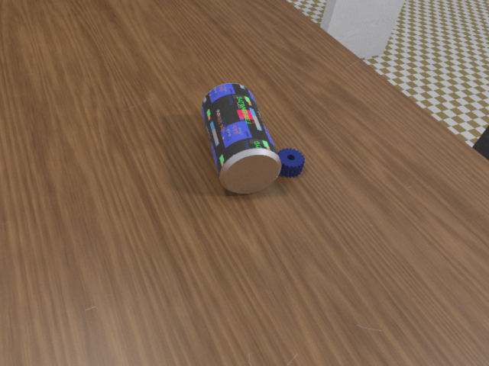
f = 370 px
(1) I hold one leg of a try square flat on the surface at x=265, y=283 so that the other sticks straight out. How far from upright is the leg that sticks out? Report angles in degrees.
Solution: 0
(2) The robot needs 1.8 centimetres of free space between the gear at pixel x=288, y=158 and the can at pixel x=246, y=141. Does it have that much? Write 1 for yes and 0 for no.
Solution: 0
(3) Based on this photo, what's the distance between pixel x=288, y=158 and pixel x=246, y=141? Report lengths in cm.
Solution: 8.8
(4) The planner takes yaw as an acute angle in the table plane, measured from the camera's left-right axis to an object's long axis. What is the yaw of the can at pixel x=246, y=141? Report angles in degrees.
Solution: 76
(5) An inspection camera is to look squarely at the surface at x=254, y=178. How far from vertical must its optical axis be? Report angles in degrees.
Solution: 90
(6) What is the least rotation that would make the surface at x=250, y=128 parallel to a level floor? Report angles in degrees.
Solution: 5
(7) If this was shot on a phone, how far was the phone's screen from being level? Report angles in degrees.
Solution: 43
